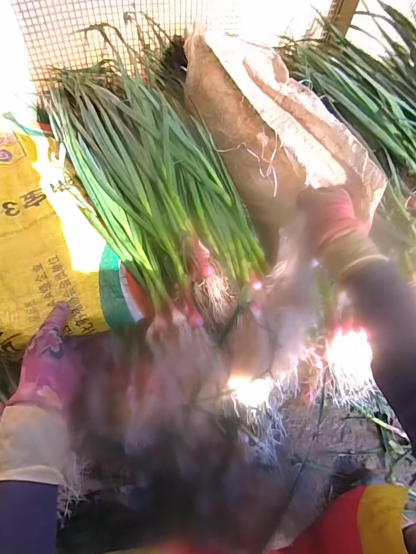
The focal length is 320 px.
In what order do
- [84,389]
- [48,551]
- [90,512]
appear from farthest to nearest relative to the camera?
[90,512]
[84,389]
[48,551]

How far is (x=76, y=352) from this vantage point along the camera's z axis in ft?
1.350

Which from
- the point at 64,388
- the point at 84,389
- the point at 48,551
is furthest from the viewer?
the point at 84,389

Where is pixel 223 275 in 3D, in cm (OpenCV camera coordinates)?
(1.8, -0.1, 38.6)

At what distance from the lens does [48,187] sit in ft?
1.756

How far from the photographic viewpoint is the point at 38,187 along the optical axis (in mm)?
540

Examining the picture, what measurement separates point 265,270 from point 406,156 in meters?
0.255

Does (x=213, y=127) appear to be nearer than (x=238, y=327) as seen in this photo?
No

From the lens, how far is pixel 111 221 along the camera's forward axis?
440 mm

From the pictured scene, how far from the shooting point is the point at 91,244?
46.0 cm

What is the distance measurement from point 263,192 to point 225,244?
109mm

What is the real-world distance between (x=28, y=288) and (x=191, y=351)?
238 millimetres

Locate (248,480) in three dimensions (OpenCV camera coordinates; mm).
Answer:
(72, 367, 579)

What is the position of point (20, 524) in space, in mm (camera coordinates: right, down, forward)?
(-151, 198, 258)

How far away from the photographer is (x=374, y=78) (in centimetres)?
58.3

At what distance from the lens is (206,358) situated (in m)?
0.383

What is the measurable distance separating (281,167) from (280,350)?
0.823 feet

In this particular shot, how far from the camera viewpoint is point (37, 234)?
0.483 meters

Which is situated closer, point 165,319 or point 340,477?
point 165,319

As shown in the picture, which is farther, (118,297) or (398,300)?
(118,297)

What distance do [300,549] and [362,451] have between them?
0.707 feet

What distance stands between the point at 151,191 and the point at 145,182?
0.018 metres

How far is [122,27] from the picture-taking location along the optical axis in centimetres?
64.9
